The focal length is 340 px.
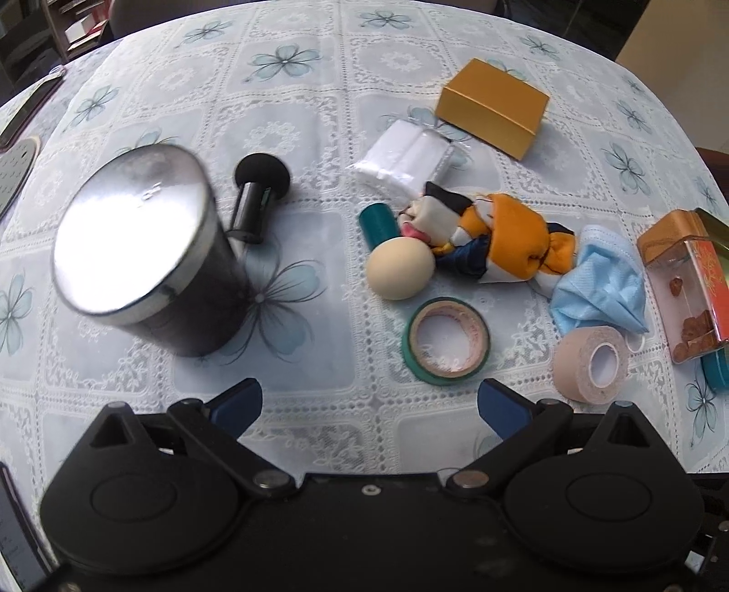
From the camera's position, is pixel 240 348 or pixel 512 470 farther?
pixel 240 348

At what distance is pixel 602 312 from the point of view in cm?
18.9

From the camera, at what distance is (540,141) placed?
0.931 feet

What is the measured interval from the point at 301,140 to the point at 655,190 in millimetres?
409

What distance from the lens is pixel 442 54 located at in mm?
326

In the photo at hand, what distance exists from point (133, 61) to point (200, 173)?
0.430 metres

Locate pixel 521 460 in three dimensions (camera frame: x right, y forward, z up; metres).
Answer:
(0.034, 0.066, -0.036)

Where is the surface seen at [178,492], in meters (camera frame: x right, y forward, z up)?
(-0.037, 0.049, -0.037)

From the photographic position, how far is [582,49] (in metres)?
0.439

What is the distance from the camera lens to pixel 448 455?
0.177 m

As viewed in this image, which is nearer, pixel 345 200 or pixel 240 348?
pixel 240 348

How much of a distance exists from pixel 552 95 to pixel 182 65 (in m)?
0.456

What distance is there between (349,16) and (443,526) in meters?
0.530

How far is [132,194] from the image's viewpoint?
0.109 metres

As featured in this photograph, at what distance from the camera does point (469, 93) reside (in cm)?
24.1

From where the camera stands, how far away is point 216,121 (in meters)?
0.250

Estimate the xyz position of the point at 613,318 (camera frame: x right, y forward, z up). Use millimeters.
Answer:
(164, 191, -13)

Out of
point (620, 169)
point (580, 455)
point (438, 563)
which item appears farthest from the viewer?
point (620, 169)

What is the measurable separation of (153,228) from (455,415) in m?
0.179

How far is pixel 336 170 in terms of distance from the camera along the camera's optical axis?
240mm

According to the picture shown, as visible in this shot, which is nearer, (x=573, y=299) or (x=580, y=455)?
(x=580, y=455)

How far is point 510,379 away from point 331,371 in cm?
10.9

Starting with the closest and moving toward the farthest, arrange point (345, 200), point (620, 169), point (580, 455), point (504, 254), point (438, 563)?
point (438, 563), point (580, 455), point (504, 254), point (345, 200), point (620, 169)
